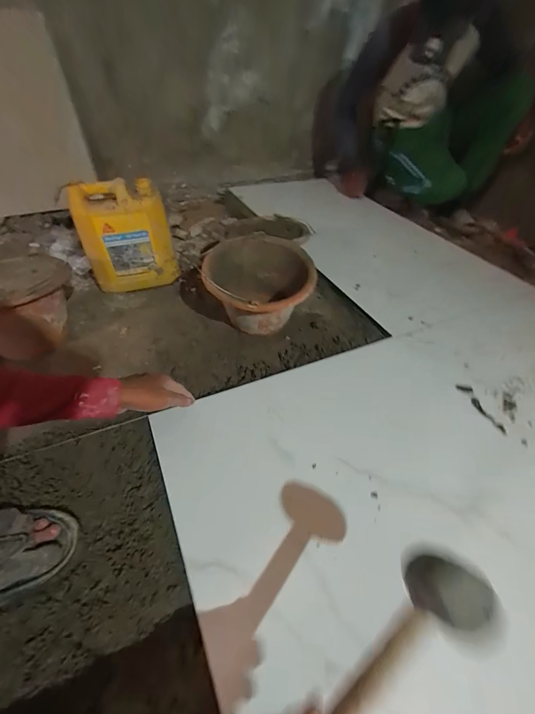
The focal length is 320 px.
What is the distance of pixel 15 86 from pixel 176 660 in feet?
6.662

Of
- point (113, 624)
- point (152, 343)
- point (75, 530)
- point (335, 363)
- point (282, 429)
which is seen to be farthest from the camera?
point (152, 343)

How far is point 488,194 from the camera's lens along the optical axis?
137.0 cm

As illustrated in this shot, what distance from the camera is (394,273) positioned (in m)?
1.188

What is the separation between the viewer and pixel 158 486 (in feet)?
1.690

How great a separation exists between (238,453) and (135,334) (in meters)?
0.443

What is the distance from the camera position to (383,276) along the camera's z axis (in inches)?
47.50

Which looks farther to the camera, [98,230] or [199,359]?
[98,230]

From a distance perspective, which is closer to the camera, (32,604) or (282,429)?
(32,604)

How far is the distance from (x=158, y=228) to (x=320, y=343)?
55.0cm

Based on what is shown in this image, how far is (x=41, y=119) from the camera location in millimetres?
1404

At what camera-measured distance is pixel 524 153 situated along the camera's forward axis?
1.183m

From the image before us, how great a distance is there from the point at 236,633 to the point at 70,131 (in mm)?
1876

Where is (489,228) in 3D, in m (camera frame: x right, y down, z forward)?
(0.872, -0.503, 1.252)

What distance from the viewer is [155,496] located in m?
0.503

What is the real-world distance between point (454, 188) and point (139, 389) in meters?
1.399

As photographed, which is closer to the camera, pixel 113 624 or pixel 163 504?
pixel 113 624

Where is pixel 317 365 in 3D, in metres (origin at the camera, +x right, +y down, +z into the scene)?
(0.113, 0.020, 0.718)

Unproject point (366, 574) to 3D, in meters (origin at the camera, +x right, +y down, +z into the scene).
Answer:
(0.134, 0.295, 0.432)

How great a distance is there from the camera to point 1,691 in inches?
13.62

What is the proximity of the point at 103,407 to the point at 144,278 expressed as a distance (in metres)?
0.617

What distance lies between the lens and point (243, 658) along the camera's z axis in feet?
1.204

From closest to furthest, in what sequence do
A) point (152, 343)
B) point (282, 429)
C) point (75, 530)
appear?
point (75, 530) < point (282, 429) < point (152, 343)
